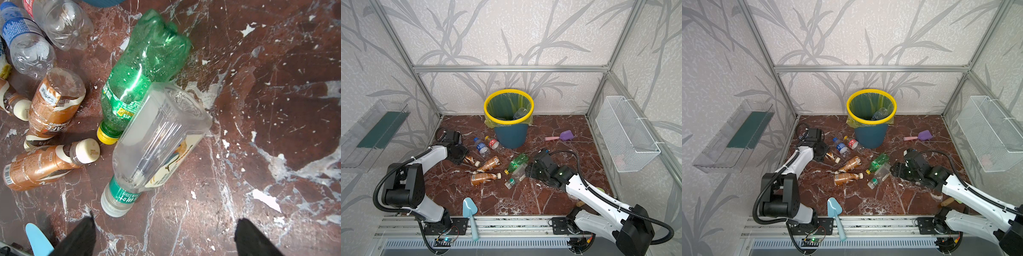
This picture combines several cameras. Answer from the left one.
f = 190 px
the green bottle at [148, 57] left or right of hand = left
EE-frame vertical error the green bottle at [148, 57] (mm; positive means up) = 57
